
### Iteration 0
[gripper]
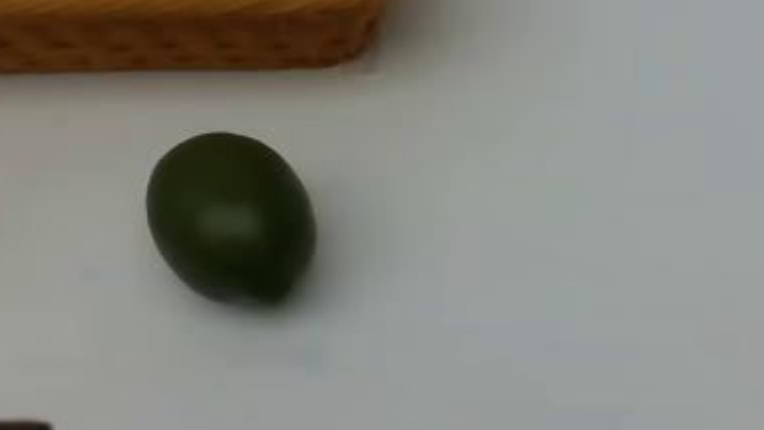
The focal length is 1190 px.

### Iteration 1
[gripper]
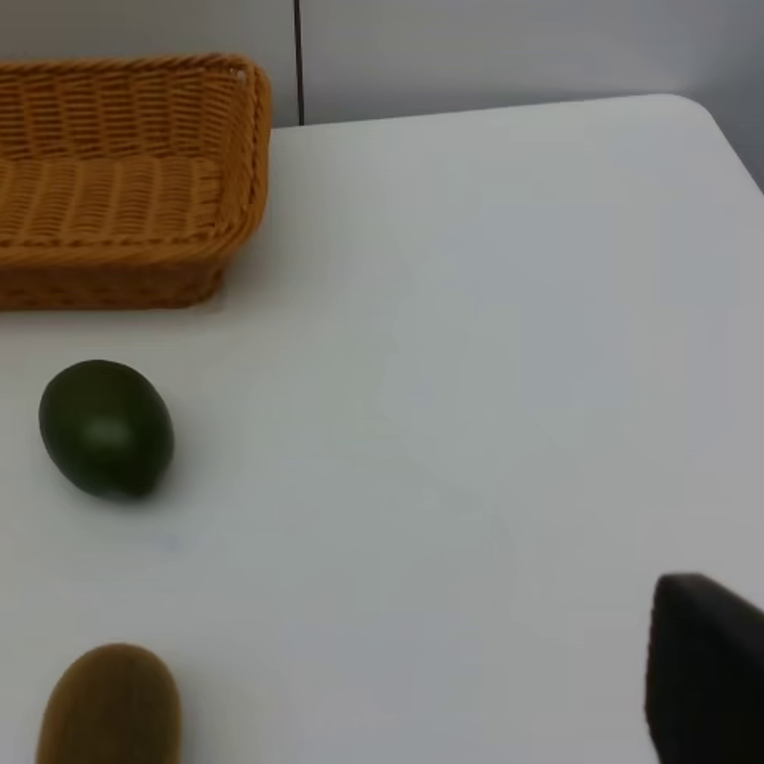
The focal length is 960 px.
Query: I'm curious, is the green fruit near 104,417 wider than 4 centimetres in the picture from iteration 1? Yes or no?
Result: yes
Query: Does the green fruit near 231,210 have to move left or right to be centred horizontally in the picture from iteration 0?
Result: right
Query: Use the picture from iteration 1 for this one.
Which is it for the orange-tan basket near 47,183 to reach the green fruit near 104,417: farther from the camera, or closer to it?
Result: closer
